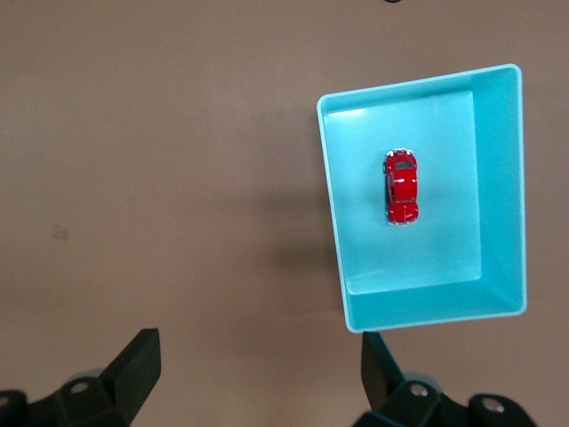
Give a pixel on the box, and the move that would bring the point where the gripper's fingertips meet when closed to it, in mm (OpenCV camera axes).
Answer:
[502, 179], offset (304, -108, 299)

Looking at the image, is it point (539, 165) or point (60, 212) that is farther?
point (60, 212)

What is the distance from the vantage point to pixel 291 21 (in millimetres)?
494

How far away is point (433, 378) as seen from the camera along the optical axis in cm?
58.6

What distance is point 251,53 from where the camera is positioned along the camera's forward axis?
50.6cm

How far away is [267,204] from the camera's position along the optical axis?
0.547 metres

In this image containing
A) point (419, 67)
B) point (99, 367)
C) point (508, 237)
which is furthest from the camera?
point (99, 367)

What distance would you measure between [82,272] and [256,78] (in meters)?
0.439

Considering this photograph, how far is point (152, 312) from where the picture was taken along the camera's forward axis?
1.954 ft

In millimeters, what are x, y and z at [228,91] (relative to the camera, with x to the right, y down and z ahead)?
(-89, -187, 518)

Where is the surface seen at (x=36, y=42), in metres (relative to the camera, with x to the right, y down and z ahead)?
(-0.383, -0.264, 0.521)

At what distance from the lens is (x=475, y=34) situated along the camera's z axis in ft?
1.584

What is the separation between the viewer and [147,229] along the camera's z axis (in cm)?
56.7

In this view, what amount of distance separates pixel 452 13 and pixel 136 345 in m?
0.563

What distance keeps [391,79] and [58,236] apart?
1.954 feet

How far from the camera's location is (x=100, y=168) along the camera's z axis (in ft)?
1.814

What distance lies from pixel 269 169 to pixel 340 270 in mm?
198

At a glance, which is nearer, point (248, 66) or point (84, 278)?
point (248, 66)
